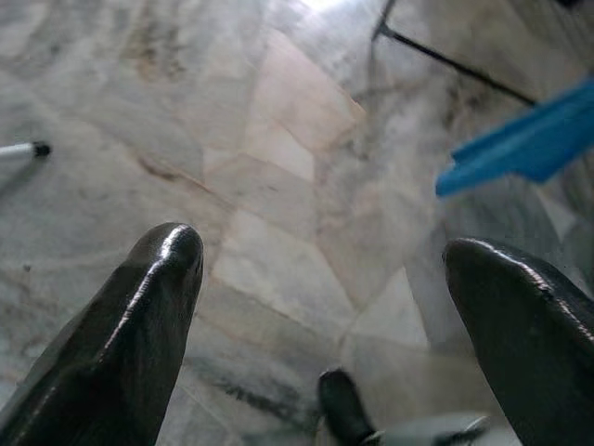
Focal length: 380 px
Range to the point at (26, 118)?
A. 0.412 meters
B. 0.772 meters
B
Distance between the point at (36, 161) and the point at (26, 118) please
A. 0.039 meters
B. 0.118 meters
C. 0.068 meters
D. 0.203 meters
B
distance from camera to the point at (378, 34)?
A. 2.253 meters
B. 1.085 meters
B
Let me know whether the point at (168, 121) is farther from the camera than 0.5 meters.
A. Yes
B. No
A
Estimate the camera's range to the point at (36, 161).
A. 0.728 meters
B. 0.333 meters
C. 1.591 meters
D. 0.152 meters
A
